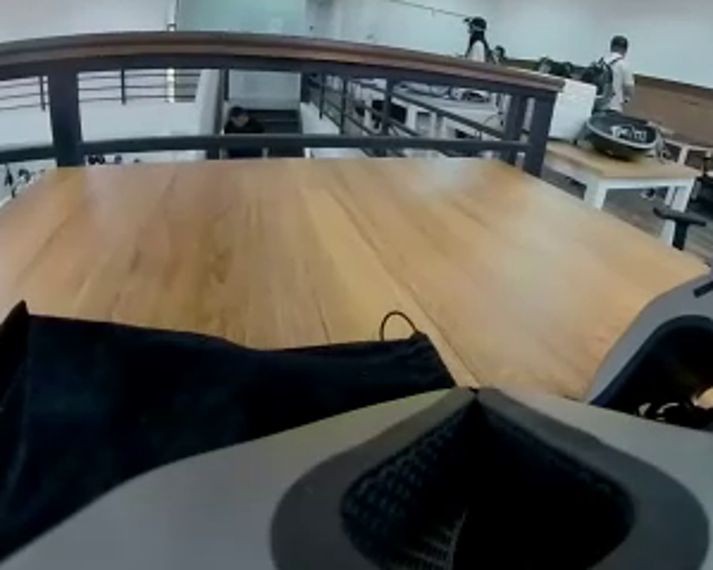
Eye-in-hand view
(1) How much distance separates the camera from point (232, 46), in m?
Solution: It's about 0.653m away.
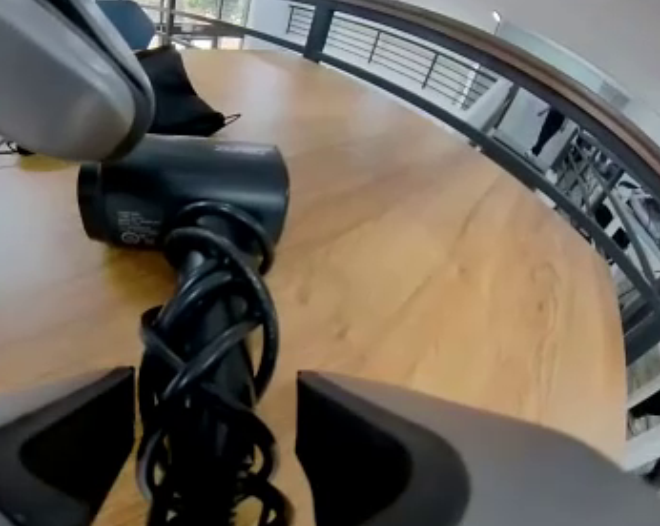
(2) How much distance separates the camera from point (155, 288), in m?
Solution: It's about 0.144m away.
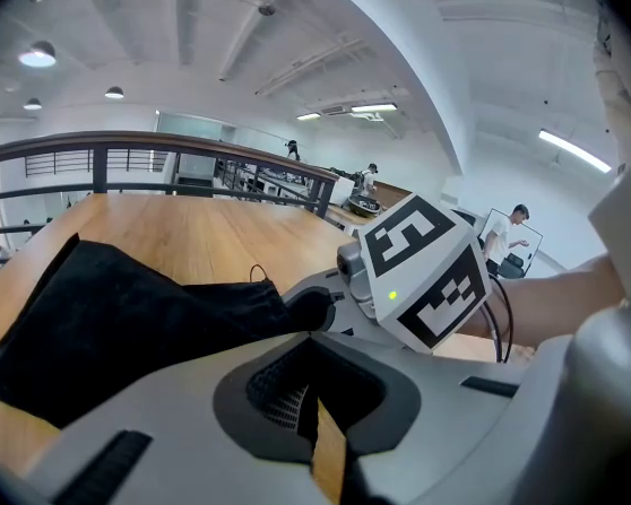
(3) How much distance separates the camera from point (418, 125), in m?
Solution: It's about 3.221m away.
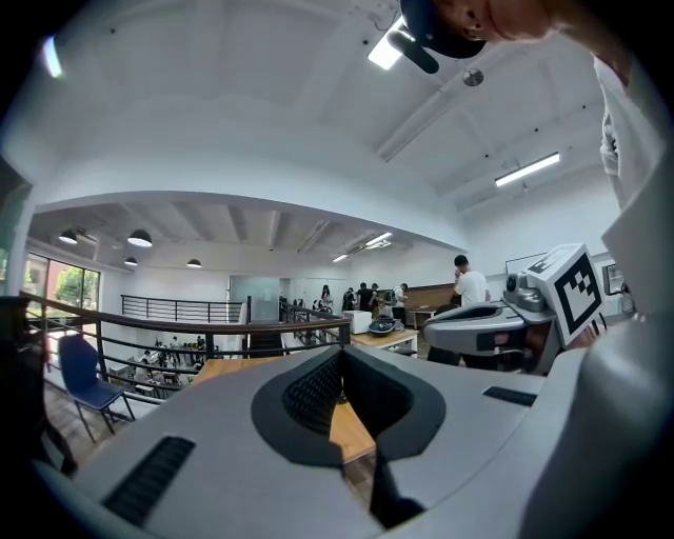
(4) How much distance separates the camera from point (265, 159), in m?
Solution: It's about 1.436m away.
